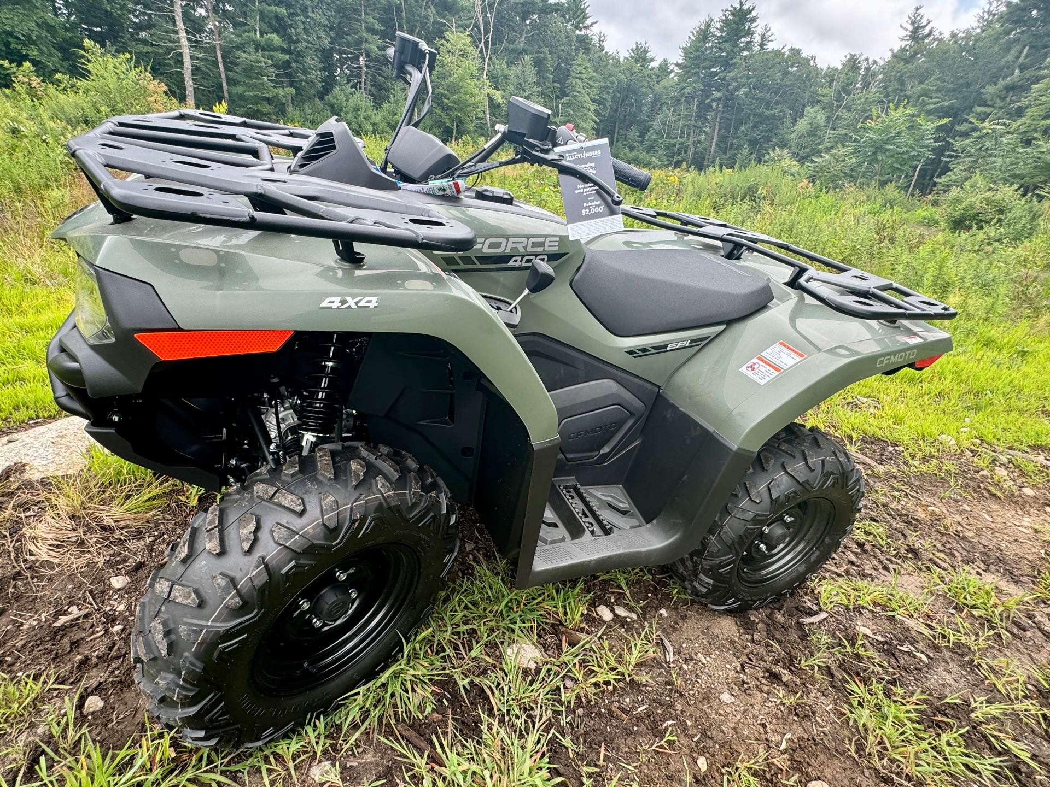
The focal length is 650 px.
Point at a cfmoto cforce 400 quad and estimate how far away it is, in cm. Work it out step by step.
Position in the image: (438, 393)
Endpoints: (53, 386), (948, 348)
Apparent span = √((948 − 53)² + (386 − 348)²) = 896 px
True span ≈ 187.1 cm
Depth = focal length × true span / apparent span = 650 × 187.1 / 896 = 135.7 cm
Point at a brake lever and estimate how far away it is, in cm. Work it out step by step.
Position in the image: (570, 171)
Endpoints: (521, 148), (623, 197)
Apparent span = √((623 − 521)² + (197 − 148)²) = 113 px
True span ≈ 21.8 cm
Depth = focal length × true span / apparent span = 650 × 21.8 / 113 = 125.4 cm
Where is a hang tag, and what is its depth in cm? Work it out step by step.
Position in the image: (586, 194)
Endpoints: (585, 142), (592, 235)
Apparent span = √((592 − 585)² + (235 − 142)²) = 93 px
True span ≈ 17.8 cm
Depth = focal length × true span / apparent span = 650 × 17.8 / 93 = 124.4 cm
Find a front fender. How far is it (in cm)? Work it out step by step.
Position in the image: (355, 306)
Endpoints: (94, 206), (556, 445)
Apparent span = √((556 − 94)² + (445 − 206)²) = 520 px
True span ≈ 86.4 cm
Depth = focal length × true span / apparent span = 650 × 86.4 / 520 = 108.0 cm
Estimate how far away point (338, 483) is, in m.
1.180
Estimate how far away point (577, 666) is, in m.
1.566
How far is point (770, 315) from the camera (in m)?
1.636
